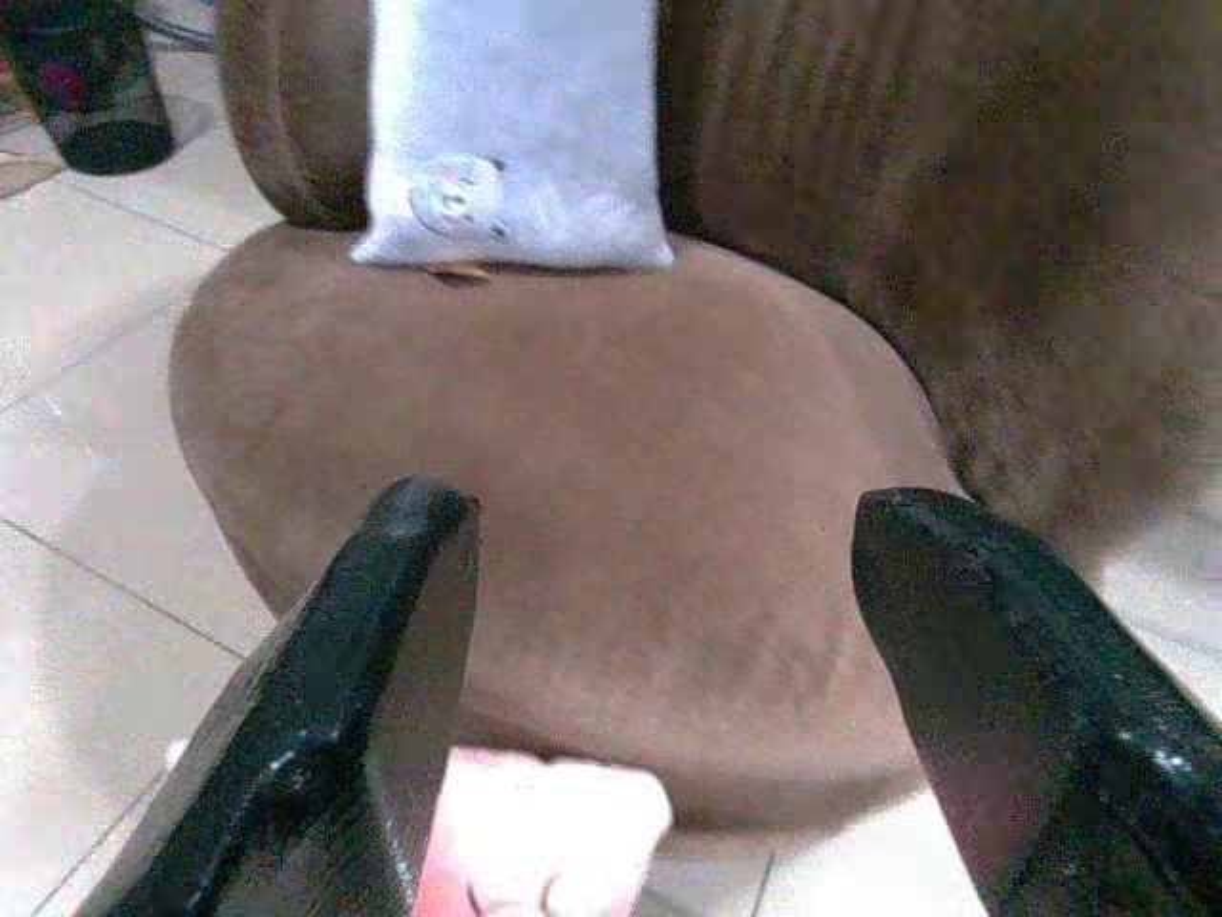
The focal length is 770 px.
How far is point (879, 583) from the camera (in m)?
0.099
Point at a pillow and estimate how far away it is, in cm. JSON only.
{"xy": [510, 106], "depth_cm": 59.8}
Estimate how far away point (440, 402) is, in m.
0.560
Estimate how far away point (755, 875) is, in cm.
73.6
